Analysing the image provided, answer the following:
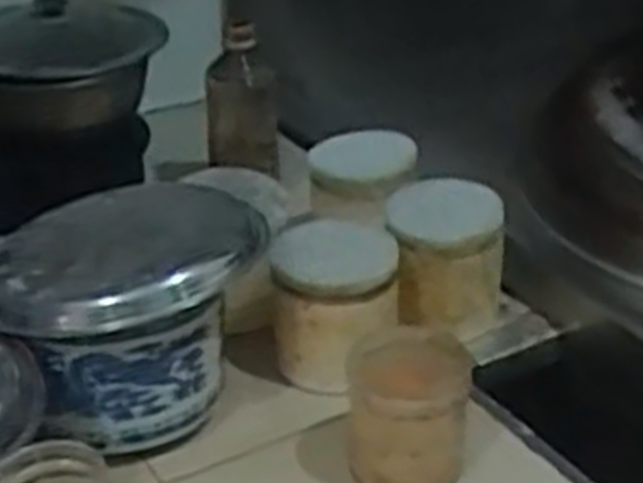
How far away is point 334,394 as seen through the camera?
0.892m

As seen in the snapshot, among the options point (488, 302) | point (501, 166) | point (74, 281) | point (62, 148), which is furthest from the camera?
point (501, 166)

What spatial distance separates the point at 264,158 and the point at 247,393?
34.7 centimetres

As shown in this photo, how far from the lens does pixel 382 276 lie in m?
0.870

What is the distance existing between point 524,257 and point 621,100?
0.837 ft

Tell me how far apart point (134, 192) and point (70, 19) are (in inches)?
11.48

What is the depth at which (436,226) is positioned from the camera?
941 millimetres

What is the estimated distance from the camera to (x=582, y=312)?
992 mm

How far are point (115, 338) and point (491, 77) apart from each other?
0.771 m

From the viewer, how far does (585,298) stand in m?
0.991

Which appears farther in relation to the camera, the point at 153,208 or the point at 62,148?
the point at 62,148

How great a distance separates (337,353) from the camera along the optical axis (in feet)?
2.812

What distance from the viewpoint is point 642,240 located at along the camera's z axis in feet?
3.325

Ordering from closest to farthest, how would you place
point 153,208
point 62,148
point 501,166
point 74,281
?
point 74,281 < point 153,208 < point 62,148 < point 501,166

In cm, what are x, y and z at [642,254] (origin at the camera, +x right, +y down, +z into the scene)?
(28.6, 1.1, 101.3)

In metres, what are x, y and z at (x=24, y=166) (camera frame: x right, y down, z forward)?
(-0.267, -0.067, 1.089)

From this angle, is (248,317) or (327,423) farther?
(248,317)

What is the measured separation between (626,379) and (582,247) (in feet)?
0.503

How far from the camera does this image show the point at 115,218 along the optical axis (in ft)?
2.843

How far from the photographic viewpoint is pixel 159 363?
2.589 ft

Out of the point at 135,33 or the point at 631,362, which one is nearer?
the point at 631,362

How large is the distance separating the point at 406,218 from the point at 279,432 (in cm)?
20.7

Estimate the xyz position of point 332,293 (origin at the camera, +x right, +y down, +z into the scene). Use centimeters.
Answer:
(0.8, 3.8, 85.4)
